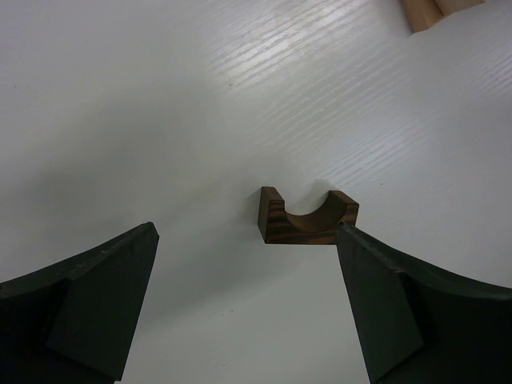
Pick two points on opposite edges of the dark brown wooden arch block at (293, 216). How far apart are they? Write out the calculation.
True span ≈ 6.3 cm
Endpoints: (259, 214), (355, 220)
Apparent span = sqrt((355 - 259)^2 + (220 - 214)^2) = 96 px
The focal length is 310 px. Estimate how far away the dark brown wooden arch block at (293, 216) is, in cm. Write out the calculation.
Distance from the camera = focal length * true span / apparent span = 310 * 6.3 / 96 = 20.3 cm
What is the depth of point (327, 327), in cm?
26.2
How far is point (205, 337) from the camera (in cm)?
24.4
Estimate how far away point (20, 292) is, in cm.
7.0
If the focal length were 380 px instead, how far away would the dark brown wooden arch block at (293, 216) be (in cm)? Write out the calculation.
Distance from the camera = focal length * true span / apparent span = 380 * 6.3 / 96 = 24.9 cm
